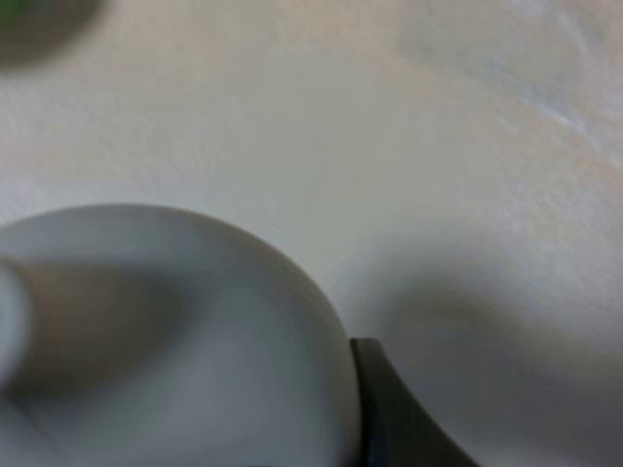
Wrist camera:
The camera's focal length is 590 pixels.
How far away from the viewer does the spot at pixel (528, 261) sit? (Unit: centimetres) I'd estimate 22.9 centimeters.
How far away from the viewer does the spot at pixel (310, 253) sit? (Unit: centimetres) About 24.3 centimeters.
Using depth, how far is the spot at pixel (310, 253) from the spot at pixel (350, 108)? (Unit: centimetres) I get 6.1 centimeters.
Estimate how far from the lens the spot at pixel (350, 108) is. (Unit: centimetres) 22.4 centimeters from the camera.
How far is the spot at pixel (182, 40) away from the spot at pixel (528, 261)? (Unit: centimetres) That's roughly 15.7 centimeters.
